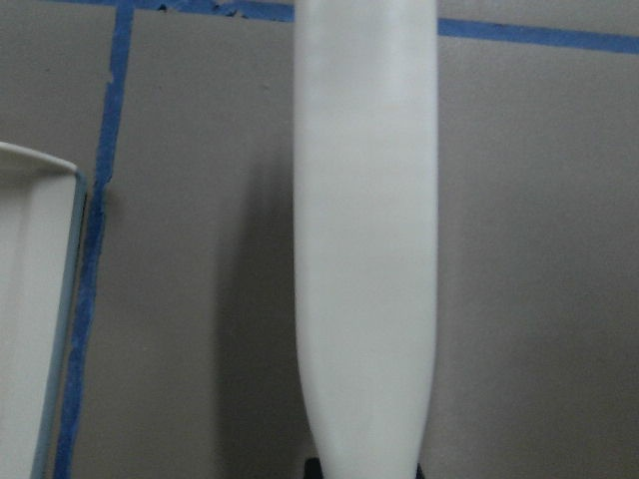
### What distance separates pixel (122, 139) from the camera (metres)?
0.253 metres.

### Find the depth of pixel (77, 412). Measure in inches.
9.6 inches.

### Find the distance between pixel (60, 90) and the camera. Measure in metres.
0.254 metres.

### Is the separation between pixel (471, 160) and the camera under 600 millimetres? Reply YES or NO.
YES.

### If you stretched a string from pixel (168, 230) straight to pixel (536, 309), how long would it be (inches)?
8.0 inches.

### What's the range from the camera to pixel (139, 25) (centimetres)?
25.6 centimetres.

